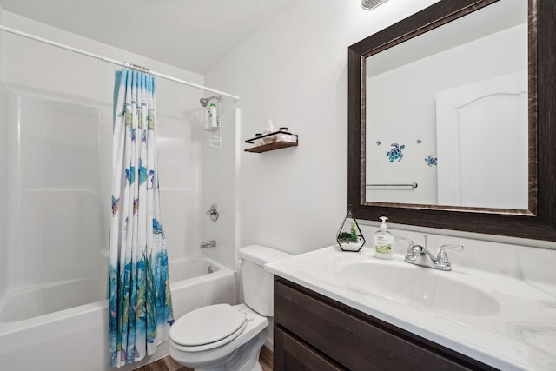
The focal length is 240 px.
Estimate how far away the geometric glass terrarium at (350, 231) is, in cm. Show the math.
Opposite edges: (348, 206), (364, 244)
Physical span ~ 19.5 cm
Span in pixels = sqrt((364 - 348)**2 + (244 - 206)**2) = 41 px
Distance from the camera = focal length * physical span / span in pixels = 240 * 19.5 / 41 = 114.1 cm
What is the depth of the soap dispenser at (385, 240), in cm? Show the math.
Opposite edges: (383, 215), (383, 259)
Physical span ~ 17.9 cm
Span in pixels = 259 - 215 = 44 px
Distance from the camera = focal length * physical span / span in pixels = 240 * 17.9 / 44 = 97.6 cm
